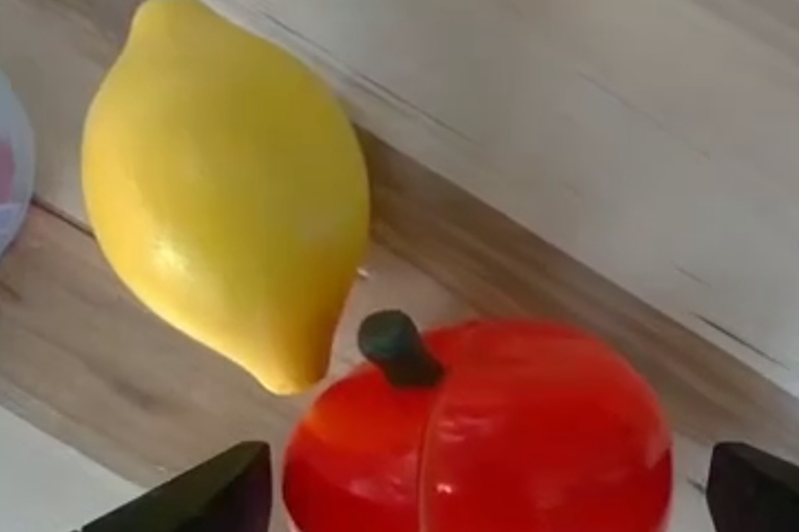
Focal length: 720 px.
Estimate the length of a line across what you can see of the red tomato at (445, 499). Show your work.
Real size ≈ 5.5 cm
Edges: (286, 499), (669, 499)
Apparent size = 669 - 286 = 383 px
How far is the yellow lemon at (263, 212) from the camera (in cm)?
10.2
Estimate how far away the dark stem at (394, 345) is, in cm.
9.9
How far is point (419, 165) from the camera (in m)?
0.135
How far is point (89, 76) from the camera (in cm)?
13.8
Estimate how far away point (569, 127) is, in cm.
13.2
